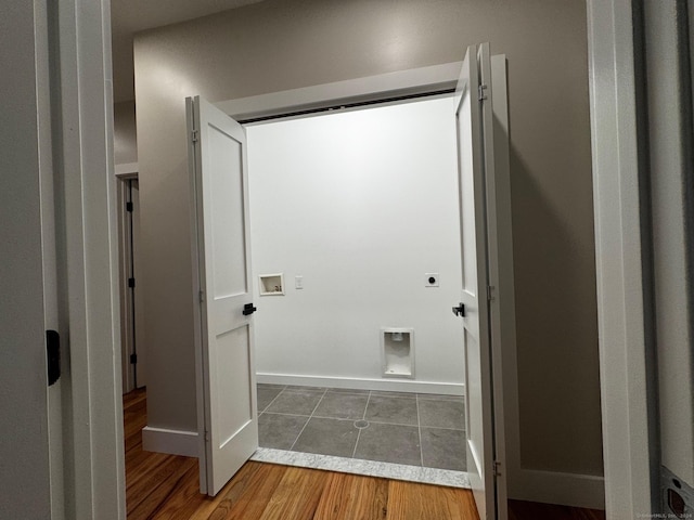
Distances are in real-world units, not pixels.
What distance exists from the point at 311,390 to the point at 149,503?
1.49 metres

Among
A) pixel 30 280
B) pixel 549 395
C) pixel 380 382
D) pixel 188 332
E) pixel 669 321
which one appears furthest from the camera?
pixel 380 382

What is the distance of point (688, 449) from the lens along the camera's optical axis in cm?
31

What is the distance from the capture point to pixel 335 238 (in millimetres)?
2912

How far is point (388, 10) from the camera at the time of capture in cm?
159

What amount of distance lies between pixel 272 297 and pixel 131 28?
2.36 meters

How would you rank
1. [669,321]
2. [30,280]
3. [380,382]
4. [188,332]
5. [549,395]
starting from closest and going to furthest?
1. [669,321]
2. [30,280]
3. [549,395]
4. [188,332]
5. [380,382]

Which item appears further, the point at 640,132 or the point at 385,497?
the point at 385,497

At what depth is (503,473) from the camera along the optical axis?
1.14 metres

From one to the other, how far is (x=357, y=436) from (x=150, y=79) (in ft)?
9.28

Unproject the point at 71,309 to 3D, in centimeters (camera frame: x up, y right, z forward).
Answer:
(-8, -46, 48)

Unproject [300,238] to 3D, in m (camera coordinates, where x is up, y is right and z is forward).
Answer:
(0.22, -0.48, 2.99)

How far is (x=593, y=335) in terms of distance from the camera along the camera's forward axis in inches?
55.6

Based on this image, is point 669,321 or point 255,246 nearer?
point 669,321

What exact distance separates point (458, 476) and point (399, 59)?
2.33 meters

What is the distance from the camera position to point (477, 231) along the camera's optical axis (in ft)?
3.84

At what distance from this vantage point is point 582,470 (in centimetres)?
142

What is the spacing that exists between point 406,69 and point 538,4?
695mm

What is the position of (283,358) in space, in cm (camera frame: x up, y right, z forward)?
(-103, -67, 302)

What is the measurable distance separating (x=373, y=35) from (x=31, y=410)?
201cm

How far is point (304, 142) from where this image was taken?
298cm

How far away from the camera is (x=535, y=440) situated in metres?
1.46

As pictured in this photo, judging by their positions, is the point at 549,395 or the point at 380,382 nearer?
the point at 549,395
